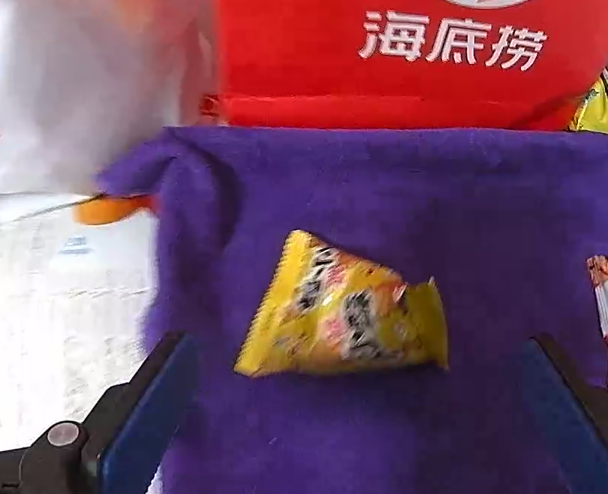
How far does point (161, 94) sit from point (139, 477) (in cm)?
19.3

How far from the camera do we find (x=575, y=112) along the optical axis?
0.262 meters

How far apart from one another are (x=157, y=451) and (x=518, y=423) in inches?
6.91

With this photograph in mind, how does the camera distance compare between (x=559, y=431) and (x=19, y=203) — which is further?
(x=19, y=203)

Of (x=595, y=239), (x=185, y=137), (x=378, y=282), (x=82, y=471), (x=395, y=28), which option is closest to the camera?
(x=82, y=471)

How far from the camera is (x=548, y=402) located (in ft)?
0.284

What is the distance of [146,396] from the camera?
8.7 centimetres

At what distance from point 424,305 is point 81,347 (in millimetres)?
161

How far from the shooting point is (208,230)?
0.710ft

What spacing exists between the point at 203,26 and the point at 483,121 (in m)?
0.183

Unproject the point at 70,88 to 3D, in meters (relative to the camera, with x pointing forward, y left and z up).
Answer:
(0.171, 0.102, 0.065)

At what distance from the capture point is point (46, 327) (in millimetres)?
207

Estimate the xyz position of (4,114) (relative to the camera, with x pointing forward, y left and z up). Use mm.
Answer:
(157, 126, 51)

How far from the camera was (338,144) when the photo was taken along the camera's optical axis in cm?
23.3

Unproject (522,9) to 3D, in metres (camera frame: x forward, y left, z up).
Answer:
(0.178, -0.101, 0.111)

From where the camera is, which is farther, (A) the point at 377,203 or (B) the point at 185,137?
(A) the point at 377,203

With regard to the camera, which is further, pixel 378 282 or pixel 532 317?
pixel 532 317

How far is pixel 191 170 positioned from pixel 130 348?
0.089m

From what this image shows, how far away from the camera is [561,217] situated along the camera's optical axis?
252 millimetres

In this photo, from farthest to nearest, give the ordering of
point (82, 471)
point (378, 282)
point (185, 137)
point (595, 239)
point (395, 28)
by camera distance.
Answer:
point (595, 239) > point (185, 137) > point (395, 28) > point (378, 282) > point (82, 471)

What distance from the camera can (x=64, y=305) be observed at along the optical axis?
21.4cm

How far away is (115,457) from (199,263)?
0.460 ft

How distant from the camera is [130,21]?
7.06 inches
